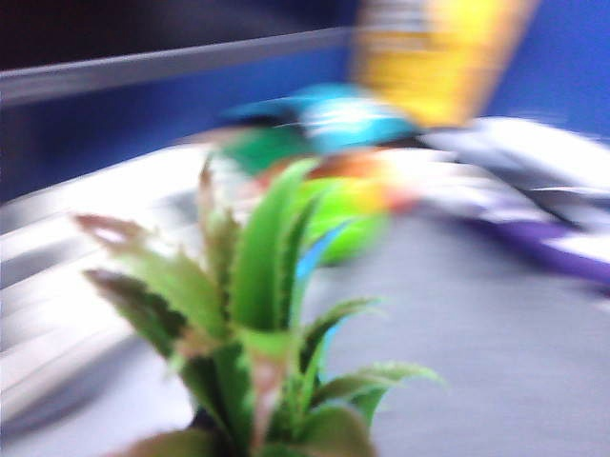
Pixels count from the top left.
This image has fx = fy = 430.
[INFO] viewer distance to the spot at pixel (73, 76): 213 millimetres.
[INFO] Distance (the spot at pixel (432, 111), the spot at pixel (73, 76)): 510 millimetres.
[INFO] the spot at pixel (32, 216) depth from viewpoint: 310 millimetres.
